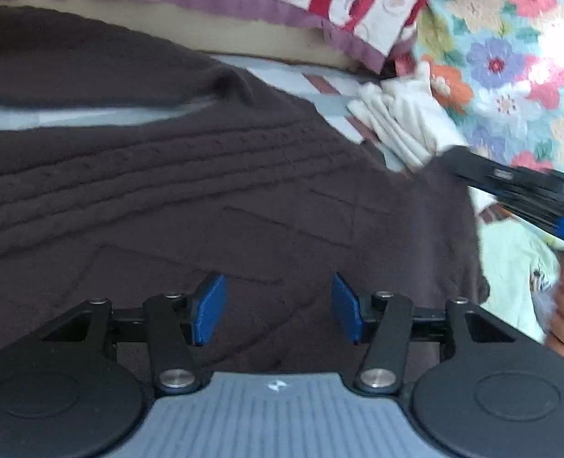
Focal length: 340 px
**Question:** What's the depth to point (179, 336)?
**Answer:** about 8.0 centimetres

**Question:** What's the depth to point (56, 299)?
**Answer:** about 18.9 centimetres

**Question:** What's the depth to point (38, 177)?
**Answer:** about 22.4 centimetres

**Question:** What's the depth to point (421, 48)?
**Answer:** about 73.6 centimetres

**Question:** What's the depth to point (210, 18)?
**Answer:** about 41.7 centimetres

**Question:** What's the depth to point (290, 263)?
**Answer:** about 30.9 centimetres

